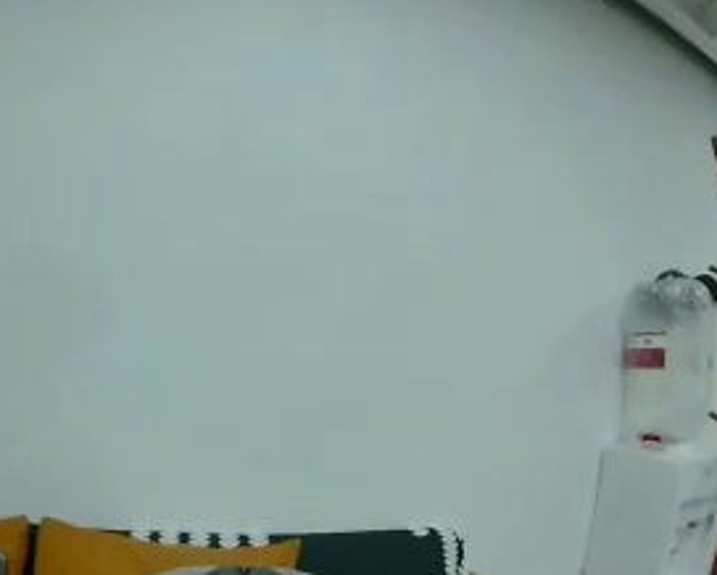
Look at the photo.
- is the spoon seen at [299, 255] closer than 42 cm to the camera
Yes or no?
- spoon not visible
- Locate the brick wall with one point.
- can't see any brick wall
